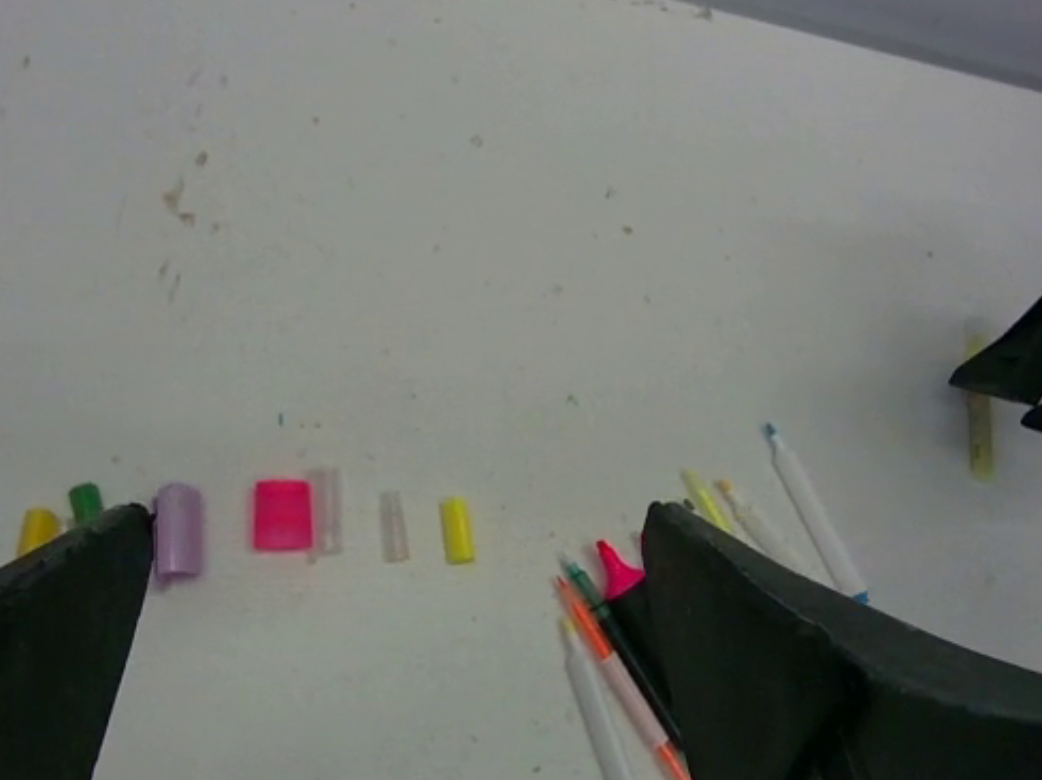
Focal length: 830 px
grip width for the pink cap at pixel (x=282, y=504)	26 mm.
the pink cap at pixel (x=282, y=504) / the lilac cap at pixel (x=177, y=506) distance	46 mm.
